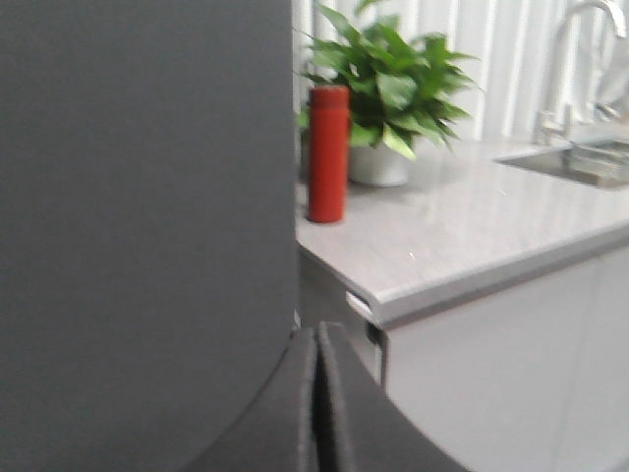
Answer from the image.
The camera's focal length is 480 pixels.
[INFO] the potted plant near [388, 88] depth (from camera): 96 centimeters
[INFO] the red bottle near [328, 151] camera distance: 84 centimeters
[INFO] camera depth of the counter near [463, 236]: 84 centimeters
